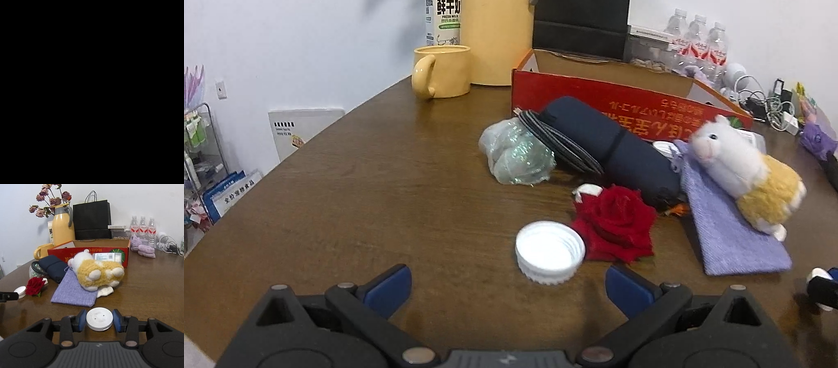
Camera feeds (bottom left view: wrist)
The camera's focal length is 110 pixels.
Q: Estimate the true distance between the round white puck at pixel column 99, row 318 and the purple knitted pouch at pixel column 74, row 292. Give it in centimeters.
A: 10.6 cm
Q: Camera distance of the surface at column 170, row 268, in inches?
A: 13.3 in
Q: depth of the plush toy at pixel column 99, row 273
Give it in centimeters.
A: 20.4 cm
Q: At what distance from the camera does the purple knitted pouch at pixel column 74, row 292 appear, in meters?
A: 0.228 m
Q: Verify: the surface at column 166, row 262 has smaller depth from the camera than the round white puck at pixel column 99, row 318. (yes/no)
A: no
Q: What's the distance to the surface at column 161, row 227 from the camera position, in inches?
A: 24.2 in
